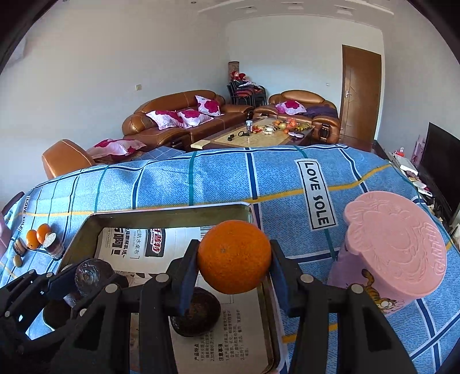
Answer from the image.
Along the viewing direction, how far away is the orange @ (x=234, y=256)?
3.6 in or so.
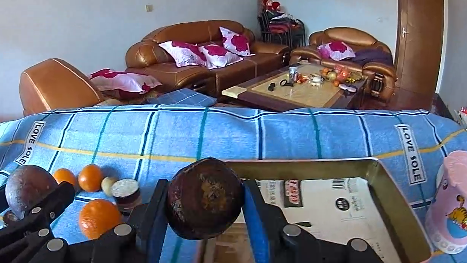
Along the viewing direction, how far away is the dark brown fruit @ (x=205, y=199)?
3.9 in or so.
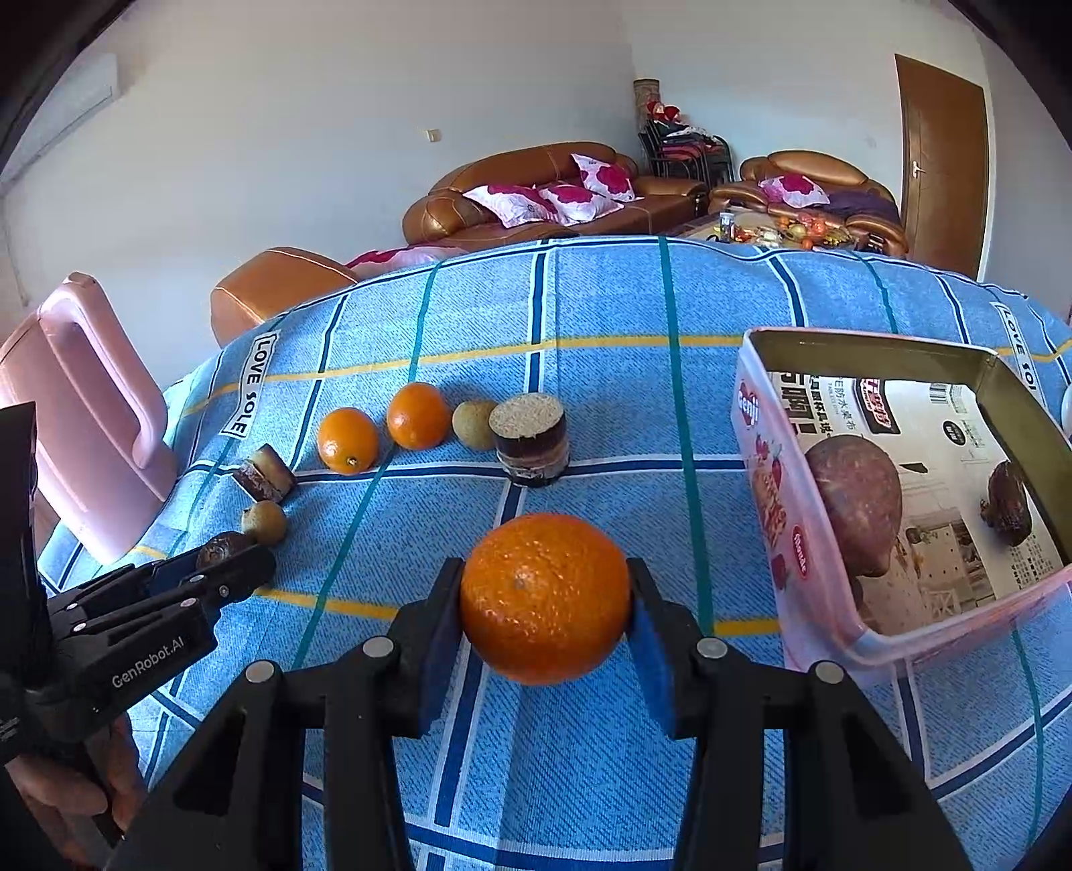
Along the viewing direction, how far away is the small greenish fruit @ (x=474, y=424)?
7.6 in or so.
